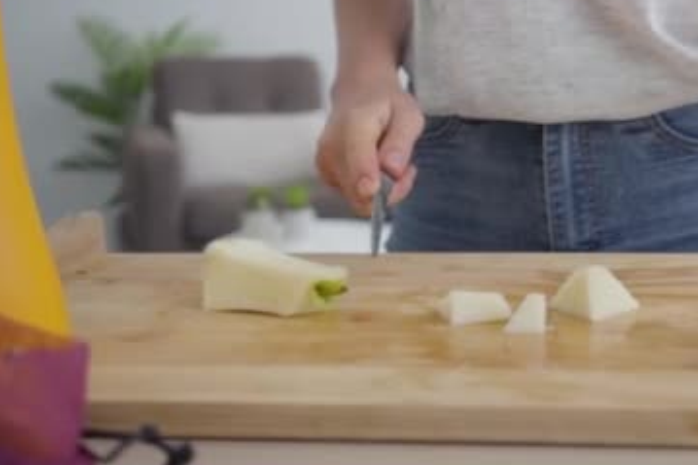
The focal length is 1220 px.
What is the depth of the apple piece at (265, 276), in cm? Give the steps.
Edges: (201, 272), (347, 284)
True size ≈ 10.6 cm
Size in pixels = √((347 - 201)² + (284 - 272)²) = 146 px
Depth = focal length · true size / size in pixels = 1220 · 10.6 / 146 = 88.6 cm
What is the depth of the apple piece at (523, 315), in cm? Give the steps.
Edges: (504, 326), (547, 326)
True size ≈ 2.9 cm
Size in pixels = 547 - 504 = 43 px
Depth = focal length · true size / size in pixels = 1220 · 2.9 / 43 = 82.3 cm
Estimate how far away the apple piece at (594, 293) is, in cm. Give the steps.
Edges: (560, 284), (639, 307)
True size ≈ 5.8 cm
Size in pixels = √((639 - 560)² + (307 - 284)²) = 82 px
Depth = focal length · true size / size in pixels = 1220 · 5.8 / 82 = 86.3 cm
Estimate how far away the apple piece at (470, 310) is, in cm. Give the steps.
Edges: (437, 307), (512, 307)
True size ≈ 5.2 cm
Size in pixels = 512 - 437 = 75 px
Depth = focal length · true size / size in pixels = 1220 · 5.2 / 75 = 84.6 cm
